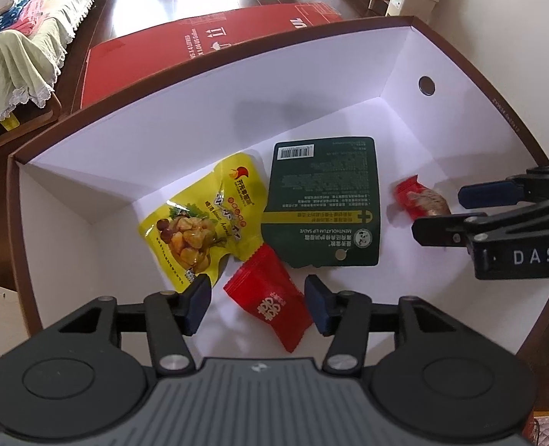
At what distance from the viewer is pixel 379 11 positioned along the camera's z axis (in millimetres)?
1558

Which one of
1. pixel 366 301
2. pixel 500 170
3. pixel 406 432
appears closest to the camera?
pixel 406 432

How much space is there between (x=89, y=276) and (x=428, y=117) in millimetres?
324

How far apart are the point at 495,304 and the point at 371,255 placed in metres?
0.150

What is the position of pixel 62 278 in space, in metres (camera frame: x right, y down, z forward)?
(-0.120, 0.033, 0.128)

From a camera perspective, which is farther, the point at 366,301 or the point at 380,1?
the point at 380,1

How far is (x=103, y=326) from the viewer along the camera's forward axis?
0.069 meters

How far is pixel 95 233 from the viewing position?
0.205m

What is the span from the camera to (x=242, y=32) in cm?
31.6

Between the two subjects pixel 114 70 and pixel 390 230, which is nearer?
pixel 390 230

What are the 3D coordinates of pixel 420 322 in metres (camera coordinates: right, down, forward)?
(0.050, 0.034, 0.084)

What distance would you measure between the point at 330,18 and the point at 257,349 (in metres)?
0.439

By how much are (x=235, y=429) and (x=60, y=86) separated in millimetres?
1709

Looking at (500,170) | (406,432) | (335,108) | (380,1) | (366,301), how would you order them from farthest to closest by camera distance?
(380,1) → (335,108) → (500,170) → (366,301) → (406,432)

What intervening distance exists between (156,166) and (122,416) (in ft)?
0.614

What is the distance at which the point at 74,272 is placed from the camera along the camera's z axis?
14.7 cm

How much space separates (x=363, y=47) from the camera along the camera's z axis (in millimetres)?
194

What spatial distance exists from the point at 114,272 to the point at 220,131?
0.138 meters

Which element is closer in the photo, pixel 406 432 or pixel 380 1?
pixel 406 432

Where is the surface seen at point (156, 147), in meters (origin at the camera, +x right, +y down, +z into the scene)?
(-0.081, -0.052, 0.180)

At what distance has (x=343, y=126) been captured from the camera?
0.864 feet

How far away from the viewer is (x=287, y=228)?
211 mm

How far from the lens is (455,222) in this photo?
0.133 meters
